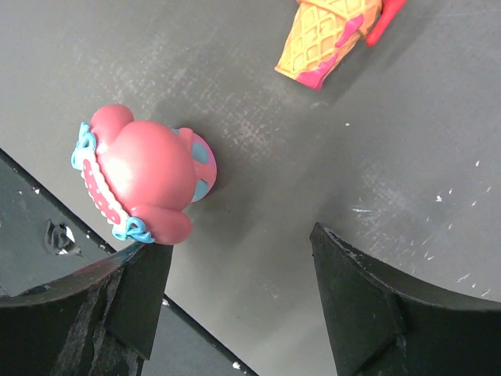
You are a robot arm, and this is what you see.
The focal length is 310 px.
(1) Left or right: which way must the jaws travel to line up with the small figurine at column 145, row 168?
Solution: Left.
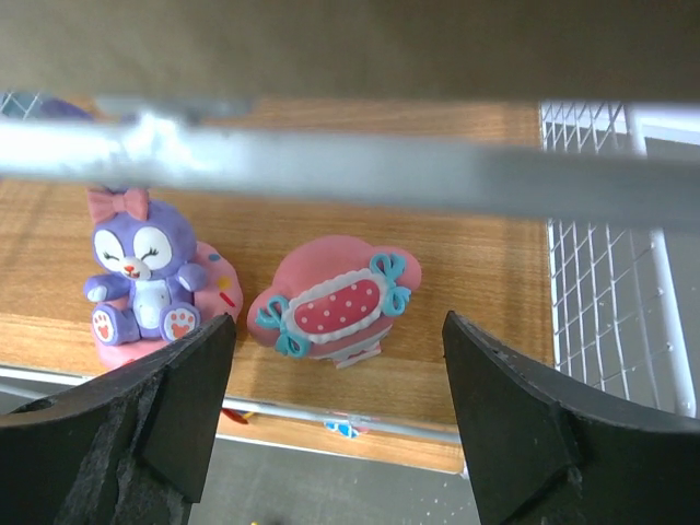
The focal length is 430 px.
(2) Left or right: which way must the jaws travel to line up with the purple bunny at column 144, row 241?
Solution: Left.
